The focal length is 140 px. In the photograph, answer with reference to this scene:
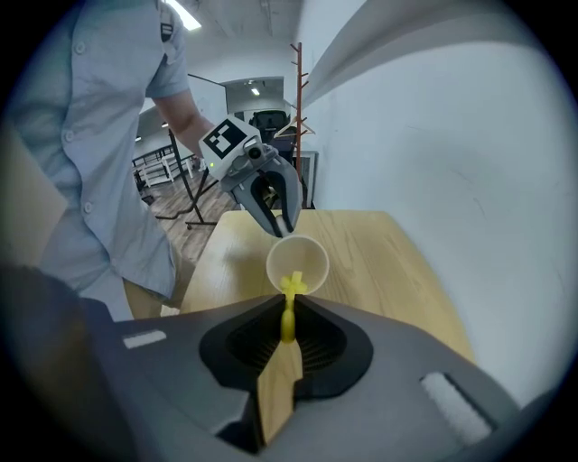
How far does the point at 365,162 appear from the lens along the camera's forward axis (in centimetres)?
57.3

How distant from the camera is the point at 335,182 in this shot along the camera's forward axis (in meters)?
0.97

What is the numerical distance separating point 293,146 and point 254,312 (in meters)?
1.36

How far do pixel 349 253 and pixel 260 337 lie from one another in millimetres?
292

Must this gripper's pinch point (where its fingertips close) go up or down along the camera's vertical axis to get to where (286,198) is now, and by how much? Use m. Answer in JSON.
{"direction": "up", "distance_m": 0.094}

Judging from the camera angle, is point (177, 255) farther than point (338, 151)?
No

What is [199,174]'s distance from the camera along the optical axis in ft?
10.17

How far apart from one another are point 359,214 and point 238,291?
42.6cm

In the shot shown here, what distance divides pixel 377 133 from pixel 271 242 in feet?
1.99

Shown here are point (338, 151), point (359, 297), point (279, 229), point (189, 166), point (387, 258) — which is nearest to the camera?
point (279, 229)

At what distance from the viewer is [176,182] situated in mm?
2820

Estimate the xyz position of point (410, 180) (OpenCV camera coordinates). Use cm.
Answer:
(38.0, -15.2, 33.6)

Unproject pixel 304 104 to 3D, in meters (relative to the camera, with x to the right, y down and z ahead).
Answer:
(0.211, -1.829, 1.580)

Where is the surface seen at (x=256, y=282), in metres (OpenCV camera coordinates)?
(-0.065, 0.105, 0.250)

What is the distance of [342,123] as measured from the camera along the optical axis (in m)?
0.72

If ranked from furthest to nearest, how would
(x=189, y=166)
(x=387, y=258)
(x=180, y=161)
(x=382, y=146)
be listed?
(x=189, y=166) → (x=180, y=161) → (x=382, y=146) → (x=387, y=258)

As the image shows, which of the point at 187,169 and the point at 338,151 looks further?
the point at 187,169

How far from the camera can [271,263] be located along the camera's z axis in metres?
0.17

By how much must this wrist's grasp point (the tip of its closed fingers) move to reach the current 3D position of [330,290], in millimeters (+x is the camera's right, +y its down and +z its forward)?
(85, 64, 136)

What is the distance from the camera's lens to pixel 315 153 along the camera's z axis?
1348mm

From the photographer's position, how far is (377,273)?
0.27 metres

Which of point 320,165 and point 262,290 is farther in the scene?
point 320,165

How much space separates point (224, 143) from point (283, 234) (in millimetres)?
154

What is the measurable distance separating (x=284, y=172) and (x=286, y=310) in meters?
0.17

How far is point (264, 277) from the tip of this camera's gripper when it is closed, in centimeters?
16.6

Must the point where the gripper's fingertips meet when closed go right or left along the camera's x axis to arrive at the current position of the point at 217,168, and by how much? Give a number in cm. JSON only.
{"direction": "left", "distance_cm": 9.5}

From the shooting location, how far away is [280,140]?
3.726 ft
